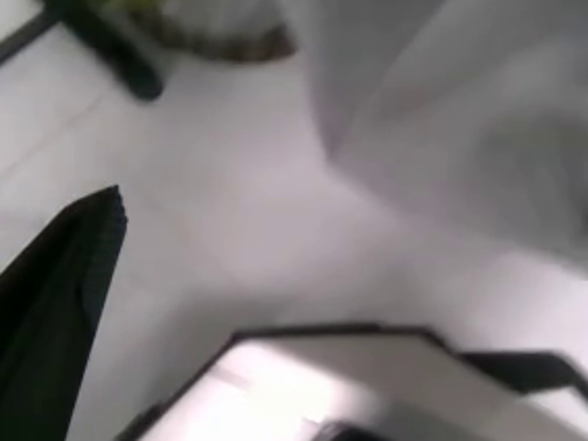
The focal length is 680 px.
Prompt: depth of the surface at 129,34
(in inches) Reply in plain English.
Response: The surface at 129,34 appears at a camera distance of 29.9 inches.

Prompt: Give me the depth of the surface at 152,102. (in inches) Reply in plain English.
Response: Seen from the camera, the surface at 152,102 lies at a depth of 30.1 inches.

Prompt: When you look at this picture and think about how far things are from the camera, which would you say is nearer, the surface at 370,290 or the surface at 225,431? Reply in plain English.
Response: Comparing how far the surface at 370,290 and the surface at 225,431 are from the camera, the nearer is the surface at 225,431.

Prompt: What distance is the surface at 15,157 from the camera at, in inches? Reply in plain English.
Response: The surface at 15,157 lies at roughly 28.4 inches from the camera.

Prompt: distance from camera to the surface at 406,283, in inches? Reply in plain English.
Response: Looking through the camera, the surface at 406,283 is about 30.8 inches away.

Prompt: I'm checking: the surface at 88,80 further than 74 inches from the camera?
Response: no

